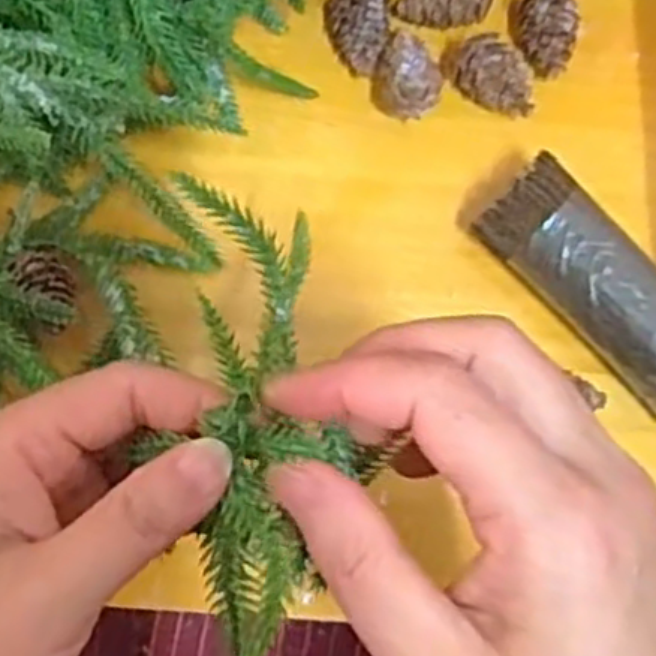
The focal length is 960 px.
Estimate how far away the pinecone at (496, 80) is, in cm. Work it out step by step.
Edge pixels: (449, 74), (533, 75)
Physical size ~ 3.2 cm
Size in pixels = sqrt((533 - 449)**2 + (75 - 74)**2) = 84 px
Depth = focal length * physical size / size in pixels = 960 * 3.2 / 84 = 36.6 cm
